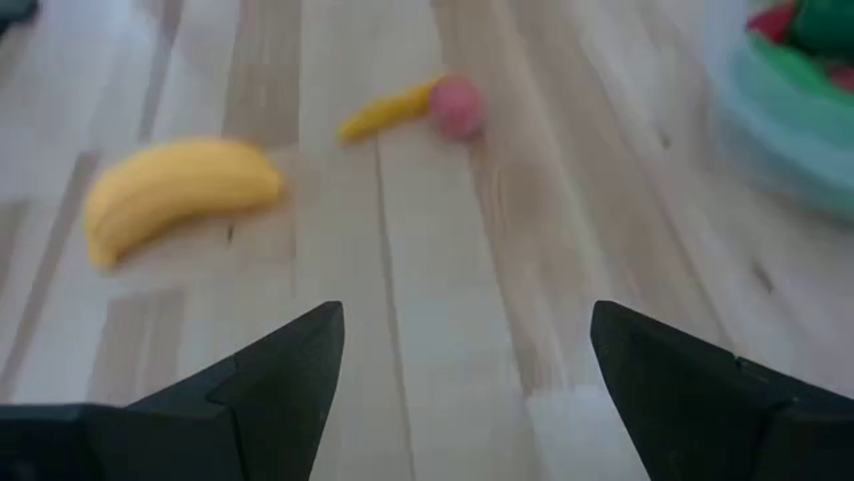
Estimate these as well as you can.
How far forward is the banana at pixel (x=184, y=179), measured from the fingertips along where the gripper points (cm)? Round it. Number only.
10

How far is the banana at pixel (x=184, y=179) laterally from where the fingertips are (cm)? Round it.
12 left

